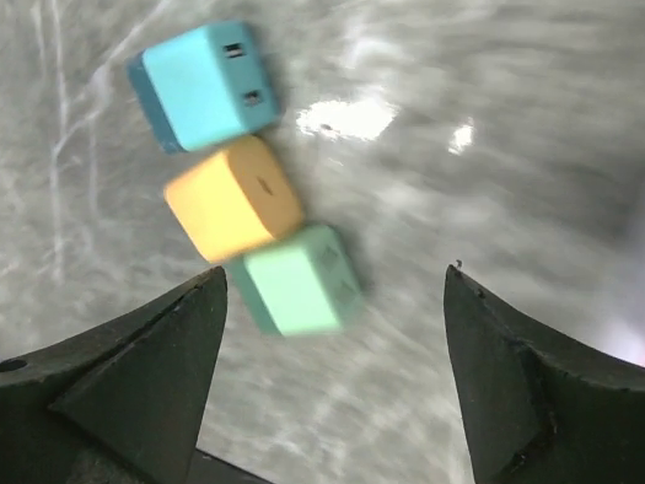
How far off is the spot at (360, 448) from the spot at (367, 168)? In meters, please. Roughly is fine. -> The distance is about 0.17 m.
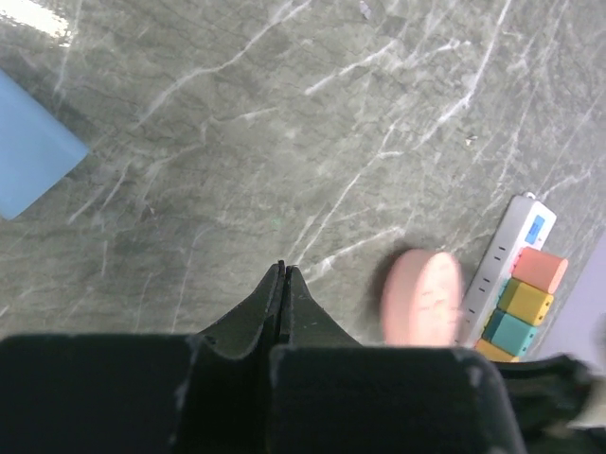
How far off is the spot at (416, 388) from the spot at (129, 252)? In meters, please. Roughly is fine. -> The distance is about 0.20 m.
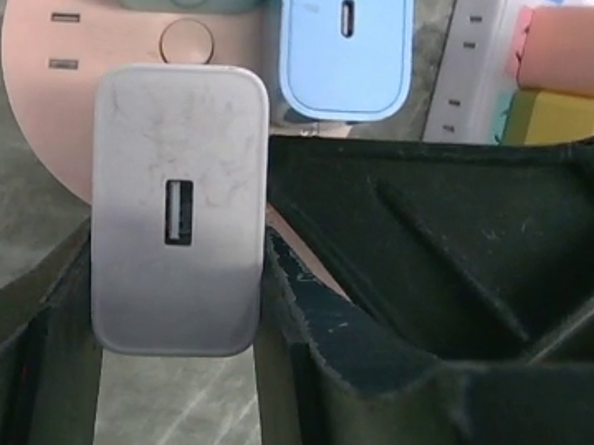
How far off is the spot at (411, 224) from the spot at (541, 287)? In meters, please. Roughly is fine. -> The distance is about 0.03 m.
